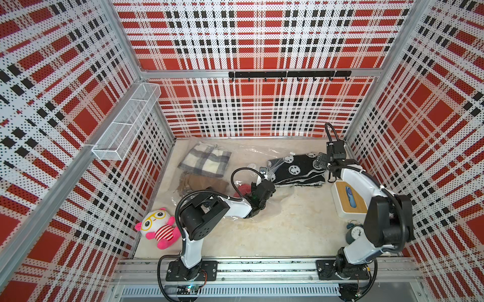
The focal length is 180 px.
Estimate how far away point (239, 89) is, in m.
1.01
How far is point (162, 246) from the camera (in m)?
0.74
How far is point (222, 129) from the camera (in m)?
1.25
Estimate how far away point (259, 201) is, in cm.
72.6
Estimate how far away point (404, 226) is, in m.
0.41
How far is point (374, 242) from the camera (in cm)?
48.2
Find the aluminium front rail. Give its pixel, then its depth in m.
(385, 270), 0.765 m
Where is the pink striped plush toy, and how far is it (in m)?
(157, 225), 0.790 m
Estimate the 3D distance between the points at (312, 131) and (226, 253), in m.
0.91
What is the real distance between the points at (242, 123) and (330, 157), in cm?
65.2
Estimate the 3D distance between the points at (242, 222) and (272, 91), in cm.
71.1
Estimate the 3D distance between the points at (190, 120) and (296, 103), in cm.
66.5
